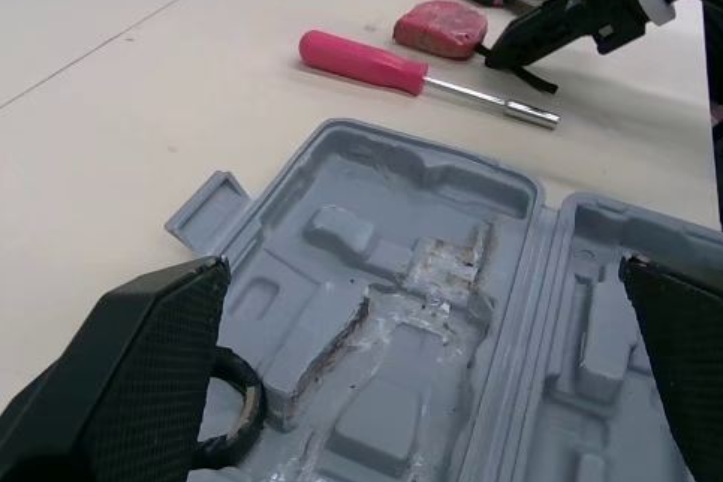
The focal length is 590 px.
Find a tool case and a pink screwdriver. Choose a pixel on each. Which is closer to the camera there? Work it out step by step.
Tool case: at (434, 325), depth ≈ 23.8 cm
Pink screwdriver: at (331, 53), depth ≈ 38.1 cm
Depths: 23.8 < 38.1
Closer to the camera: tool case
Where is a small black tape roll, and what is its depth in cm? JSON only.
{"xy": [219, 452], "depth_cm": 18.2}
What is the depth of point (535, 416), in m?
0.199
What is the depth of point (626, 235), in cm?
28.0
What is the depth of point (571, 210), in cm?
27.6
